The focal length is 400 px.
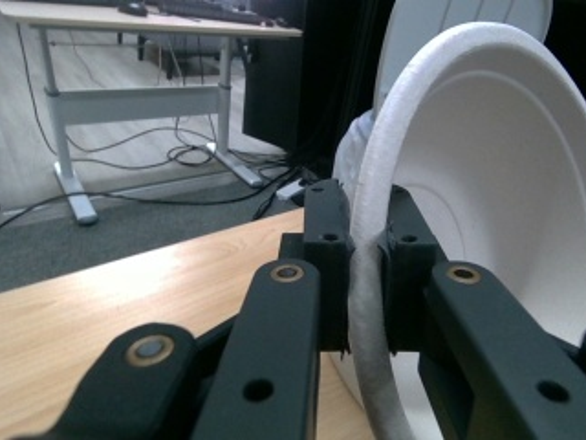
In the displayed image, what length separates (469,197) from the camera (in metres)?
0.184

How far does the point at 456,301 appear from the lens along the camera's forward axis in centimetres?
6.7

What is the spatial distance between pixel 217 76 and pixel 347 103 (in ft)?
5.339

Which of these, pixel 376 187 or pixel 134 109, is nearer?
pixel 376 187

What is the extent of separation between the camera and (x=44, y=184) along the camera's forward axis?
1.748 meters

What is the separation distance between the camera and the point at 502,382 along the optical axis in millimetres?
50

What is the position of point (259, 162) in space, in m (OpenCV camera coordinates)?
(-0.179, -0.313, 2.187)

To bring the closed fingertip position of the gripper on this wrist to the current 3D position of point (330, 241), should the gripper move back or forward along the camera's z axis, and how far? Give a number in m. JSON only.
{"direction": "back", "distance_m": 0.024}

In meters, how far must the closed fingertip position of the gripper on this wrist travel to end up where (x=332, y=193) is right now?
0.013

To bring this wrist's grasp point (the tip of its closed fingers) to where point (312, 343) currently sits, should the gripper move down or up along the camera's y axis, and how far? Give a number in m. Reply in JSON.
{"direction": "down", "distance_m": 0.016}

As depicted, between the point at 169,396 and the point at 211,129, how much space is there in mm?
2485

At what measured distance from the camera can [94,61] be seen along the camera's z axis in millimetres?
3255

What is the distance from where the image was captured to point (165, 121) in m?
2.484

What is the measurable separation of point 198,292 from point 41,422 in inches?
7.41

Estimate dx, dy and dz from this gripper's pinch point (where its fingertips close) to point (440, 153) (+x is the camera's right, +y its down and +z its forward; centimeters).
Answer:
(4.6, -3.2, 6.1)

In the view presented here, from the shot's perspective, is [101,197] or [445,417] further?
[101,197]

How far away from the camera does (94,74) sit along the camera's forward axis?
300.0 centimetres

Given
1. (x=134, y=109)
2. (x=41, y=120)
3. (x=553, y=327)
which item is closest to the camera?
(x=553, y=327)

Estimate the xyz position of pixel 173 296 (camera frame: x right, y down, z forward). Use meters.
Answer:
(-0.137, 0.088, 0.472)

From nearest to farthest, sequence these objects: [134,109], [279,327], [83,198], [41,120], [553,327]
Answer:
[279,327] < [553,327] < [83,198] < [134,109] < [41,120]

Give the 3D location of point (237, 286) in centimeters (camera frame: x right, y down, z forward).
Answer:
(-6.8, 8.2, 49.8)

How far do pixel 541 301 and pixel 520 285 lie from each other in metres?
0.011

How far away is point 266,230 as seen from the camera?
1.992 feet

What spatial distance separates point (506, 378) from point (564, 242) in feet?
0.533

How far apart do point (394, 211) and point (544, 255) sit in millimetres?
131

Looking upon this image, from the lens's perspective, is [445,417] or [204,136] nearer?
[445,417]

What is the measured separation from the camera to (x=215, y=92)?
78.49 inches
